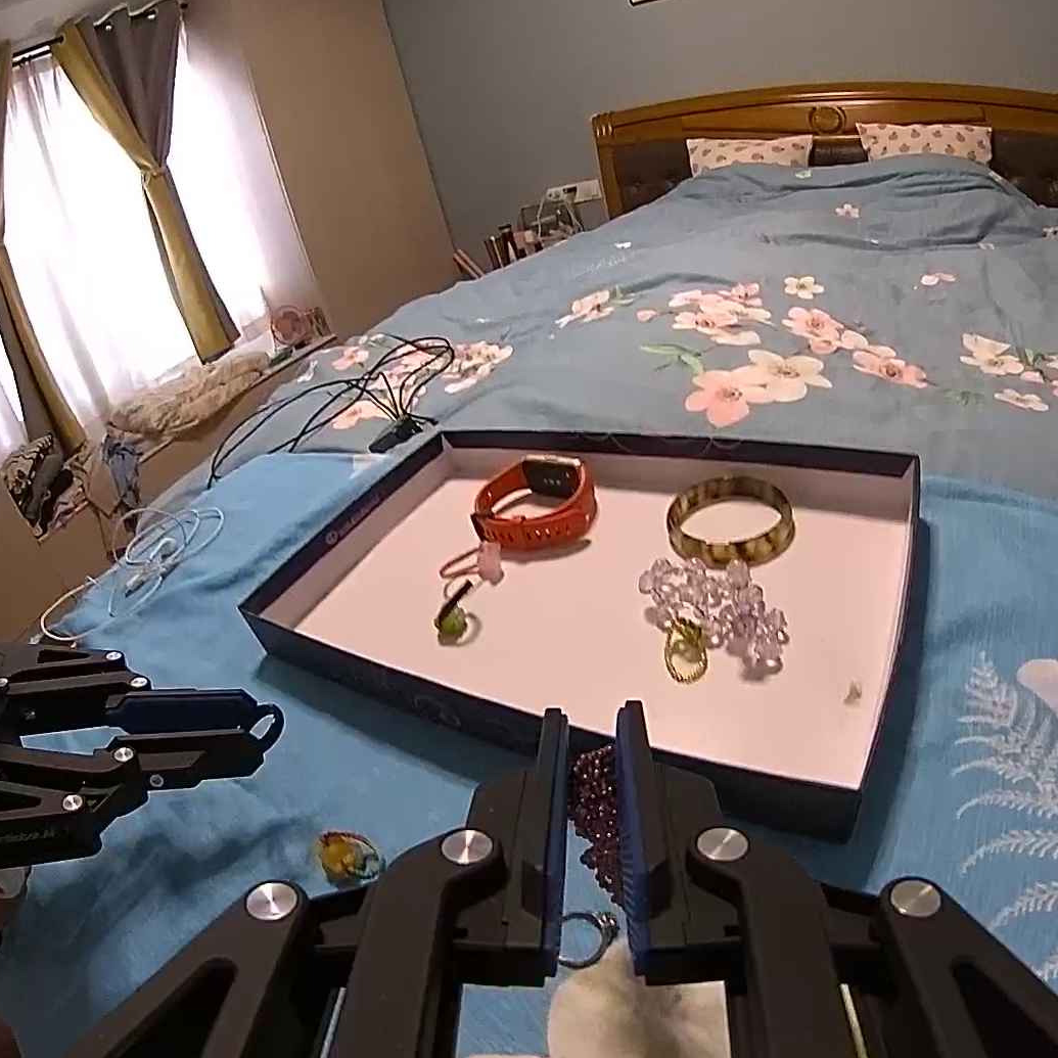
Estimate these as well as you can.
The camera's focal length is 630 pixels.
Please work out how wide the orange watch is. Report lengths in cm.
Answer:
6.7 centimetres
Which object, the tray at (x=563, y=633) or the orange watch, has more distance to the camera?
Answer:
The orange watch
